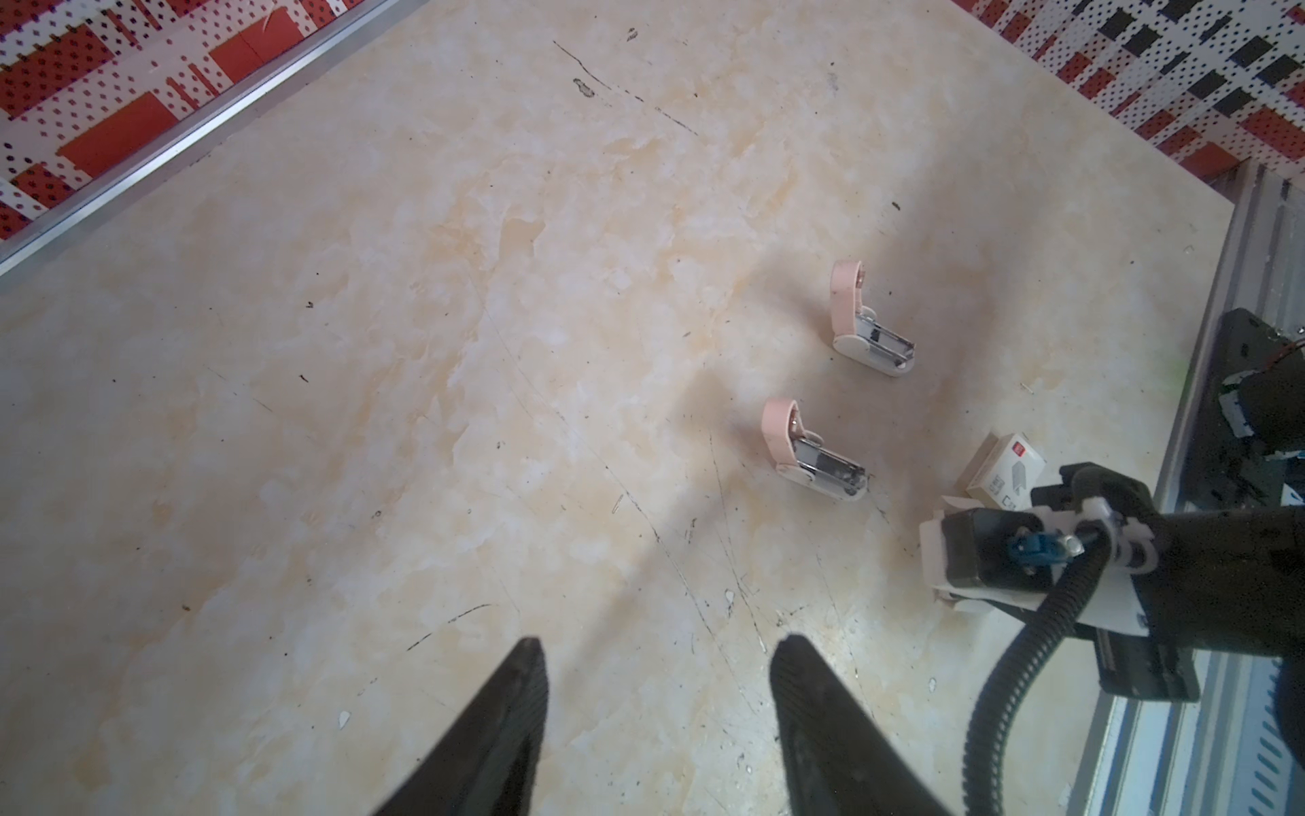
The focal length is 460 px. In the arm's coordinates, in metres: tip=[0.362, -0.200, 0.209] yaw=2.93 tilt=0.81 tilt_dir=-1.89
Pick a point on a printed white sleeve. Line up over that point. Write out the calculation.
Printed white sleeve: pixel (1006, 470)
Spot straight below the gripper: (618, 608)
Gap right in the image ~ 0.276 m
Gap up in the image ~ 0.082 m
Image right, in the arm's axes = (cos(yaw), sin(yaw)) = (cos(2.93), sin(2.93)) = (-0.978, 0.210)
Image up, in the arm's axes = (-sin(yaw), cos(yaw)) = (-0.210, -0.978)
Move = gap right * image right + gap up * image up = 0.276 * (-0.978, 0.210) + 0.082 * (-0.210, -0.978) = (-0.287, -0.022) m
Target = tip + move = (0.362, -0.200) + (-0.287, -0.022) = (0.075, -0.222) m
Length of the move = sqrt((-0.287)**2 + (-0.022)**2) = 0.288 m
Lined up before the move (within 0.02 m)? 0.288 >= 0.02, so no
